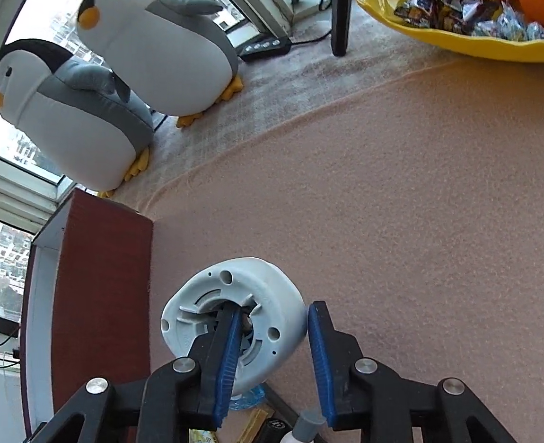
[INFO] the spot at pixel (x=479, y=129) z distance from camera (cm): 15.6
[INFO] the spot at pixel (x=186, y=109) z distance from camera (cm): 32.5
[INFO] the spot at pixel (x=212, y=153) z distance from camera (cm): 29.9
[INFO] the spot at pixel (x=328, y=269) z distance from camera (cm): 18.6
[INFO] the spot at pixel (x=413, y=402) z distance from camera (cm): 6.1
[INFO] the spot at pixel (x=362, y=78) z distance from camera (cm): 22.6
